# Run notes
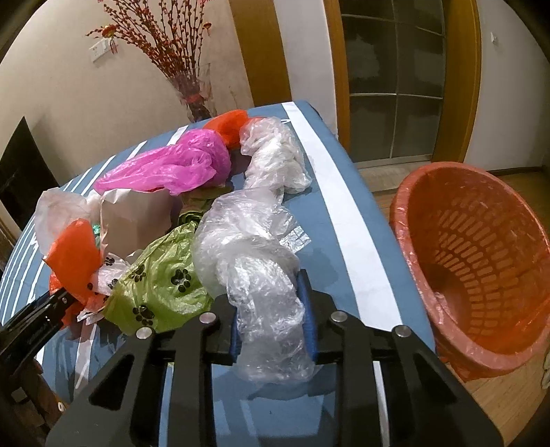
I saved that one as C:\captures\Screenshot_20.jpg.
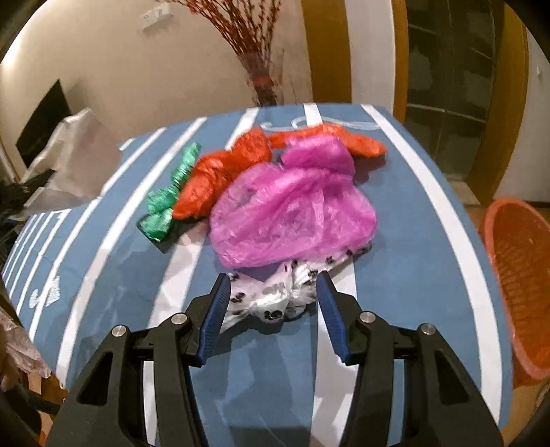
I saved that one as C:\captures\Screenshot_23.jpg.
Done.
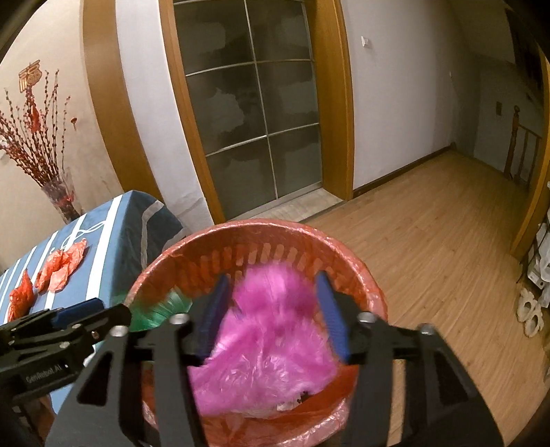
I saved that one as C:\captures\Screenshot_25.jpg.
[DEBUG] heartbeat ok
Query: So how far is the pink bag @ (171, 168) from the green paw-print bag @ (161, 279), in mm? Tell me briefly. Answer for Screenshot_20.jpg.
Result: Best guess: 93 millimetres.
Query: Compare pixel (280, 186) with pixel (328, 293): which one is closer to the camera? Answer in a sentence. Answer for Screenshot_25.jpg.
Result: That's pixel (328, 293).
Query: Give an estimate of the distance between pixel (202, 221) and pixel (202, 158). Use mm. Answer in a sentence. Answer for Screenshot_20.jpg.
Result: They're about 86 millimetres apart.
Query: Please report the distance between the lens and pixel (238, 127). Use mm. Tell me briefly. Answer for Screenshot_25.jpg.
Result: Looks like 1231 millimetres.
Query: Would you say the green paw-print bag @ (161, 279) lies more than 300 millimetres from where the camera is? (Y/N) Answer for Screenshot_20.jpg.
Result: N
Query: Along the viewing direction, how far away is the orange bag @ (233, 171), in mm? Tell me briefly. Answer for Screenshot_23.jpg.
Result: About 199 millimetres.
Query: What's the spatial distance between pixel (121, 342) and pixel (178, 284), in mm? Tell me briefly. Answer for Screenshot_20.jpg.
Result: Around 87 millimetres, point to point.
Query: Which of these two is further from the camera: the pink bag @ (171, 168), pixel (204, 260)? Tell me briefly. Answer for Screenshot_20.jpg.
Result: Probably the pink bag @ (171, 168).
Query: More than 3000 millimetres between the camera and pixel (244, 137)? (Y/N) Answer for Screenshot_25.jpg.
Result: N
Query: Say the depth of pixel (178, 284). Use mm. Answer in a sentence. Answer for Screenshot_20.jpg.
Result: It's 139 millimetres away.
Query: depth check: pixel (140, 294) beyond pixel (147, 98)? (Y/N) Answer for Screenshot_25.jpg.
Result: N
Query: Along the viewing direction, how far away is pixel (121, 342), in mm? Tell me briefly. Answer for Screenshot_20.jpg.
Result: Depth: 126 millimetres.
